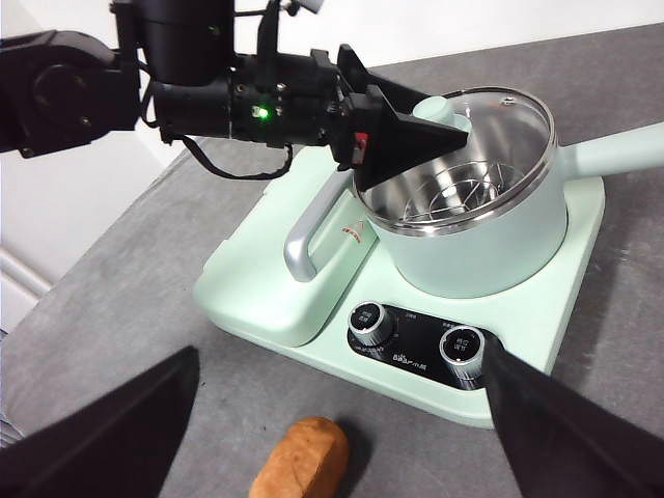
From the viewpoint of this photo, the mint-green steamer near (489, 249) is 33.5 cm away.
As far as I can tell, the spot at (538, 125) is 34.1 cm from the camera.
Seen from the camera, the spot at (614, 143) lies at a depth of 33.6 cm.
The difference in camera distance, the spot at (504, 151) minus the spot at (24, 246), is -98.6 cm.
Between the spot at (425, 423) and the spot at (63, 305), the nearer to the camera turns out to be the spot at (425, 423).
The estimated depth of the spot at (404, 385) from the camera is 35.3 cm.
